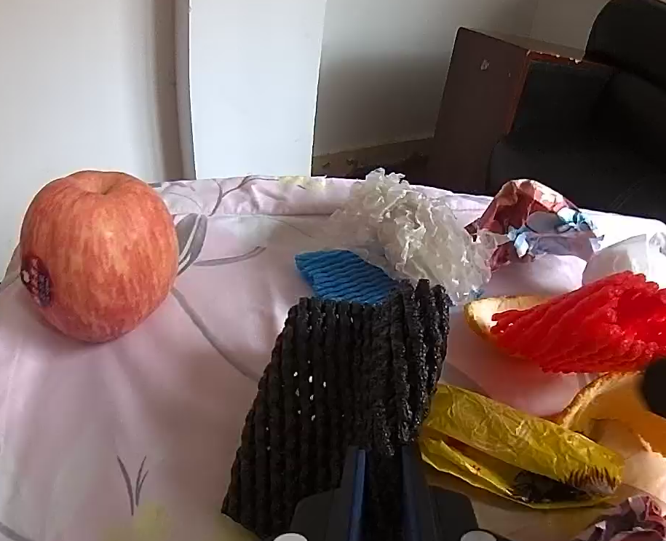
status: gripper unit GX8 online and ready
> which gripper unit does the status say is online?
the status says unit GX8 is online.
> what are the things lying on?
a pale pinkish floral cloth
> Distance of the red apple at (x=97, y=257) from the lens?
about 0.170 m
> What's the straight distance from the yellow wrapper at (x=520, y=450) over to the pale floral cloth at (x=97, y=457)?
about 0.168 m
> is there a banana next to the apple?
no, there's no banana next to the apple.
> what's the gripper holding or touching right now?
it seems to have a black foam net sleeve at its jaws.
